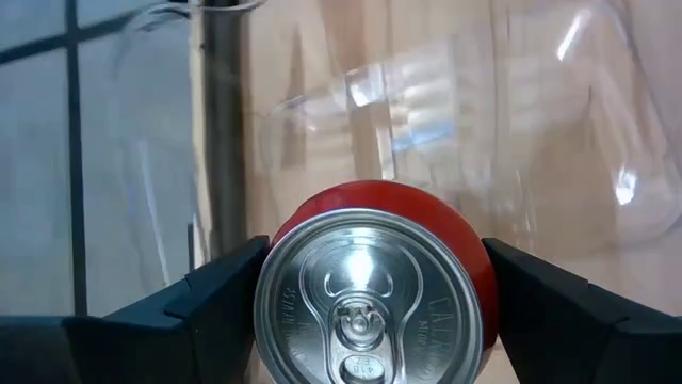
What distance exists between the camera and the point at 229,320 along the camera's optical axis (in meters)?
0.07

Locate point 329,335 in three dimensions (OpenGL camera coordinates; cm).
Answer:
(-0.4, -3.4, -8.3)

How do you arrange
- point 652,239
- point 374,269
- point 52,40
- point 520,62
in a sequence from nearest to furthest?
point 374,269 → point 652,239 → point 520,62 → point 52,40

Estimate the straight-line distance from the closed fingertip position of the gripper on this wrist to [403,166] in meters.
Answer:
0.12

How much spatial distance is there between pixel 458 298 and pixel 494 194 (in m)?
0.15

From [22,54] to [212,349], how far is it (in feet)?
8.16

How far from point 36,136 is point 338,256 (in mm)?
2259

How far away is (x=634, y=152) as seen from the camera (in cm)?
18.7

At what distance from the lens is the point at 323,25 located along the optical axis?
0.25 m

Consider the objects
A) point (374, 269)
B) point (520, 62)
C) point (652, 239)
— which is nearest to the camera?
point (374, 269)

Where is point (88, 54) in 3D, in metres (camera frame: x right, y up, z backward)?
(-1.218, 0.669, -1.625)

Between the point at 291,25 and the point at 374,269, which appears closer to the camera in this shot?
the point at 374,269

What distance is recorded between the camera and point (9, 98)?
1787 millimetres

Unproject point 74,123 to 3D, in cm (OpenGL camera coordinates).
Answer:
(-129.2, 34.5, -163.0)

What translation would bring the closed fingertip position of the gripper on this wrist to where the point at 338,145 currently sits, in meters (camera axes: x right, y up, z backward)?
(-0.014, 0.053, -0.128)

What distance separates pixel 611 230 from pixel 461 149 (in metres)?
0.09

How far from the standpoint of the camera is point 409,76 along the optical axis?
226mm

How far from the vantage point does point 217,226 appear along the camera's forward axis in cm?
24.4

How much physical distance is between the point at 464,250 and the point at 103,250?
183.2 cm

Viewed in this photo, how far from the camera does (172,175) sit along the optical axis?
141.5 cm

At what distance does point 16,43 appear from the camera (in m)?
1.79

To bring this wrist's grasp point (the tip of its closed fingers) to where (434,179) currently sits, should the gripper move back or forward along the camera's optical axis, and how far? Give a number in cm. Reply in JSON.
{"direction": "forward", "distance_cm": 10.8}

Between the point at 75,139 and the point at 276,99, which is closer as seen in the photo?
the point at 276,99

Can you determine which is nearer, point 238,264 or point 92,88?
point 238,264

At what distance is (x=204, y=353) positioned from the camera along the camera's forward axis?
65mm

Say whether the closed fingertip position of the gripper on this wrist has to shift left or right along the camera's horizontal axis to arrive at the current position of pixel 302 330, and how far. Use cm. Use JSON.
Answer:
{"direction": "left", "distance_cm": 2.1}

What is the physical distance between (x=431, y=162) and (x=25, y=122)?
7.522 ft
